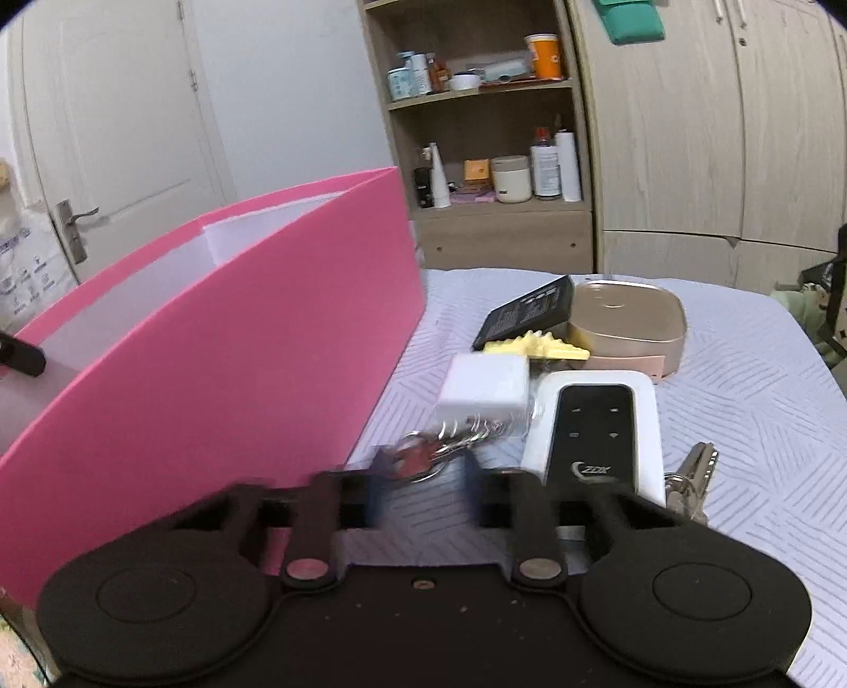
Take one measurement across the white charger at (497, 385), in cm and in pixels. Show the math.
True size ≈ 4.0 cm
Opposite edges: (440, 388), (529, 384)
Apparent size = √((529 − 440)² + (388 − 384)²) = 89 px
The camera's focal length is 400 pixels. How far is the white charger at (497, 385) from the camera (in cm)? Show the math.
Distance = focal length × true size ÷ apparent size = 400 × 4.0 ÷ 89 = 18.0 cm
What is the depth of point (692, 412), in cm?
16.5
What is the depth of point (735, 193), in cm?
65.1
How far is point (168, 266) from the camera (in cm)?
28.4
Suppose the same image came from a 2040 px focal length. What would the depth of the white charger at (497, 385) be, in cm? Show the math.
Distance = focal length × true size ÷ apparent size = 2040 × 4.0 ÷ 89 = 91.7 cm
